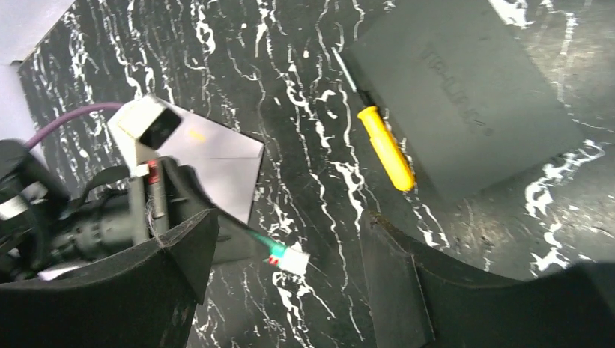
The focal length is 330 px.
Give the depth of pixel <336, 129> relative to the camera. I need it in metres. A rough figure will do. 0.33 metres from the camera.
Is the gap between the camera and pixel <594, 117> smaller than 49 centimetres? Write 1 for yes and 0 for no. 1
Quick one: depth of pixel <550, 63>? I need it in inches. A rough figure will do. Close to 9 inches.
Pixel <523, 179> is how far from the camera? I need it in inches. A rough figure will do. It's roughly 10 inches from the lens.
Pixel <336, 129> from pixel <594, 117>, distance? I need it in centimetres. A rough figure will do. I get 20 centimetres.
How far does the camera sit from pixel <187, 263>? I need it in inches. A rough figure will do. Somewhere near 4 inches.
